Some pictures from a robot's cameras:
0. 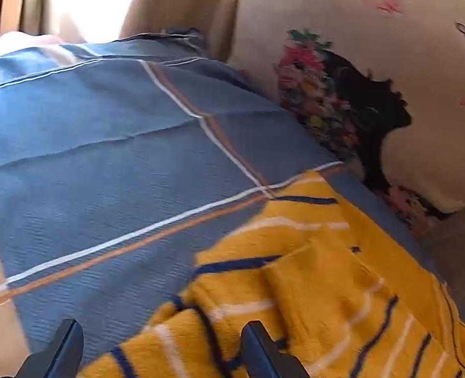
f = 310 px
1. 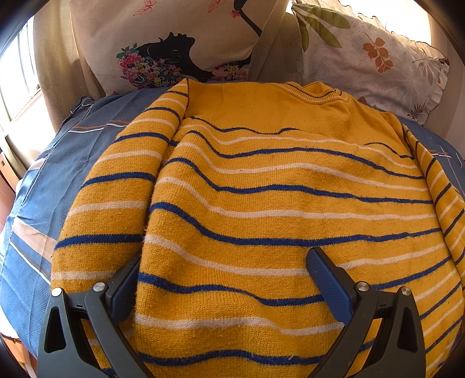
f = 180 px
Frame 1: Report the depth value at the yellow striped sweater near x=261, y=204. Looking through the camera, the yellow striped sweater near x=261, y=204 is about 12.4 centimetres away.
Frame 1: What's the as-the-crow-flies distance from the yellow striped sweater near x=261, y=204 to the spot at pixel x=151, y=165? Taking depth into account, the yellow striped sweater near x=261, y=204 and the spot at pixel x=151, y=165 are 8.3 centimetres apart.
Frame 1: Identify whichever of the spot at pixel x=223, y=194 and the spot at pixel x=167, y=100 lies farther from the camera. Out of the spot at pixel x=223, y=194 and the spot at pixel x=167, y=100, the one further from the camera is the spot at pixel x=167, y=100.
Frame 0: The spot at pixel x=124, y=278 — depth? The camera sees the spot at pixel x=124, y=278 at a depth of 14.2 centimetres.
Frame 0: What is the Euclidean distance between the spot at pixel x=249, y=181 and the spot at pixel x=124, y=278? Straight-line distance, the spot at pixel x=249, y=181 to the spot at pixel x=124, y=278: 13.3 centimetres.
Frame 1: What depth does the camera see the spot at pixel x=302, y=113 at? From the lens, the spot at pixel x=302, y=113 is about 19.4 centimetres away.
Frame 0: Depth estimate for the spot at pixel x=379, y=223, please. The spot at pixel x=379, y=223 sits 27.8 centimetres from the camera.
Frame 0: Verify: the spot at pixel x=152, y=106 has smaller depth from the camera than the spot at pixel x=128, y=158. nope
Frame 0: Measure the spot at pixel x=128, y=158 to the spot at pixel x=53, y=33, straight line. The segment joining the spot at pixel x=128, y=158 and the spot at pixel x=53, y=33 has a length of 123.4 centimetres.
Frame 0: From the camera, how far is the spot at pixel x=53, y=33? The spot at pixel x=53, y=33 sits 102.9 centimetres from the camera.
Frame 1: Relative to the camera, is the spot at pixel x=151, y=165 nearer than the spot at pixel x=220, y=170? yep
